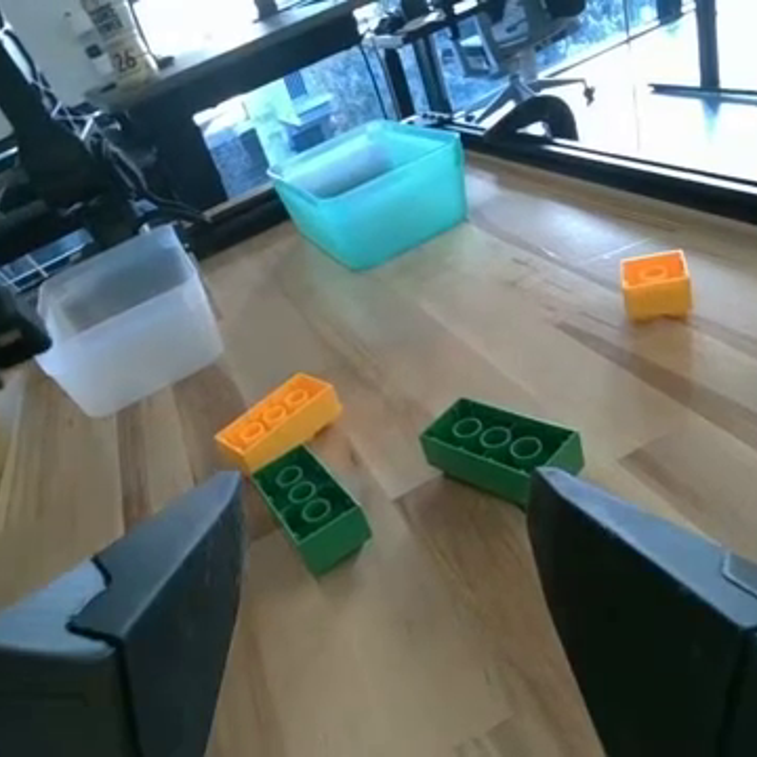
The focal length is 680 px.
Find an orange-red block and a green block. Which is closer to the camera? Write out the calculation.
Orange-red block: pixel (657, 280), depth ≈ 35.2 cm
Green block: pixel (488, 444), depth ≈ 29.8 cm
Compare the depths: 29.8 < 35.2
Closer: green block
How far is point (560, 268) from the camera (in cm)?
44.2
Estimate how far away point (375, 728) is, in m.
0.230
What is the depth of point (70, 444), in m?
0.478
